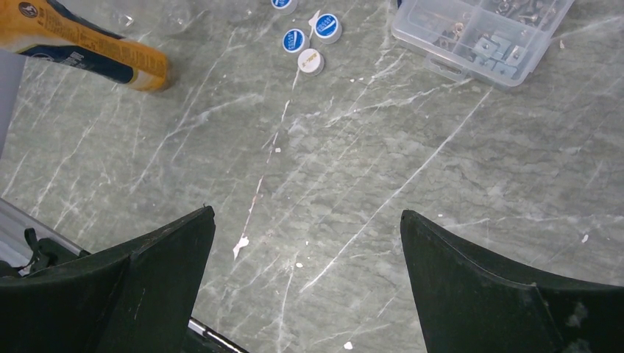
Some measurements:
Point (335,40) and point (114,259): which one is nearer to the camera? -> Point (114,259) is the nearer one.
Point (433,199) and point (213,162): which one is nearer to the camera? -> Point (433,199) is the nearer one.
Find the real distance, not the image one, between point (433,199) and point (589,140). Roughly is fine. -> Looks like 6 inches.
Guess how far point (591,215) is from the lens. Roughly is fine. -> I'd estimate 12 inches.
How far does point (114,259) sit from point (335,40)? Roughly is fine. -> They're about 14 inches apart.
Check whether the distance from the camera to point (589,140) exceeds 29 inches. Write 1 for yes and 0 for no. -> 0
